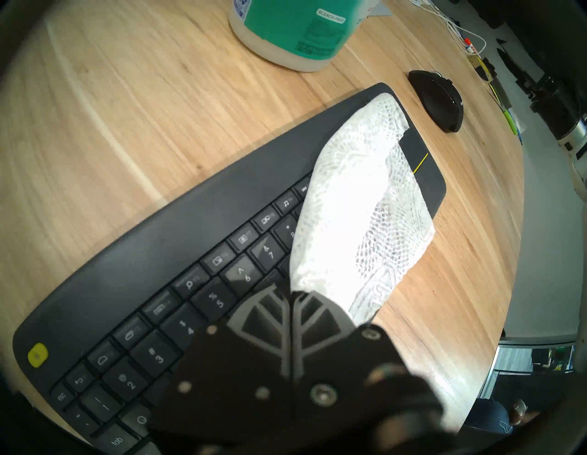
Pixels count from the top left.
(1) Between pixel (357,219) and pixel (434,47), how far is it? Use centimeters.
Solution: 53.5 cm
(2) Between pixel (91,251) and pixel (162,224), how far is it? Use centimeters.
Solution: 4.5 cm
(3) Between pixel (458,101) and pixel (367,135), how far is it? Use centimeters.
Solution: 21.1 cm
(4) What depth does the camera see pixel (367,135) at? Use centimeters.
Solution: Maybe 17.0 cm.
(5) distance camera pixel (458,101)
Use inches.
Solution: About 10.2 in from the camera.
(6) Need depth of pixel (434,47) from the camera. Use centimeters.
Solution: 39.9 cm or so.
